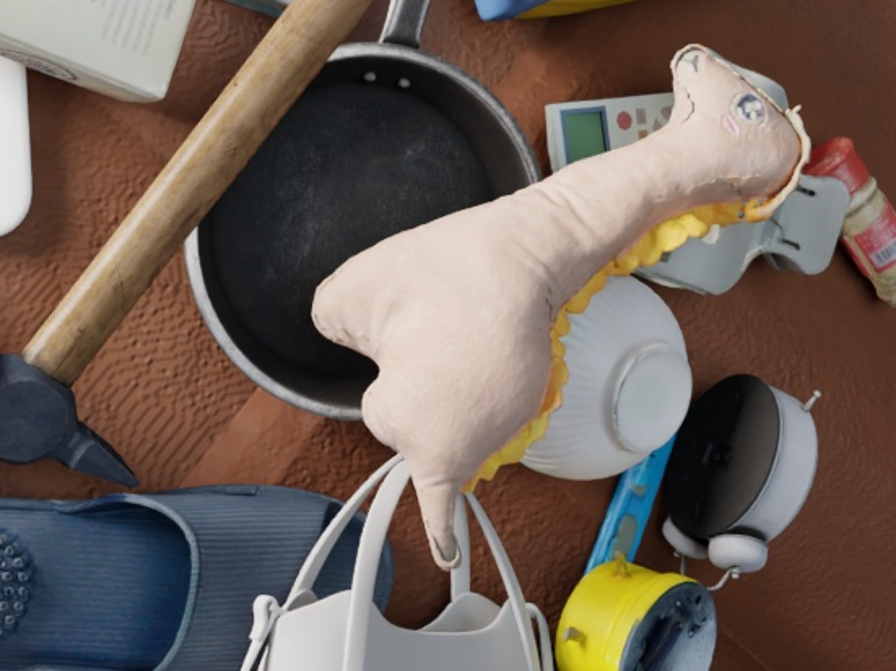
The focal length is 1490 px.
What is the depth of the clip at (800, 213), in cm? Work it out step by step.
Opposite edges: (774, 81), (666, 287)
Actual span ~ 13.2 cm
Span in pixels = sqrt((774 - 666)**2 + (287 - 81)**2) = 233 px
Distance = focal length * actual span / span in pixels = 1490 * 13.2 / 233 = 84.4 cm
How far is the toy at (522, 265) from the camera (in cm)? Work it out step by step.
Opposite edges: (717, 53), (373, 437)
Actual span ~ 25.4 cm
Span in pixels = sqrt((717 - 373)**2 + (437 - 53)**2) = 516 px
Distance = focal length * actual span / span in pixels = 1490 * 25.4 / 516 = 73.3 cm
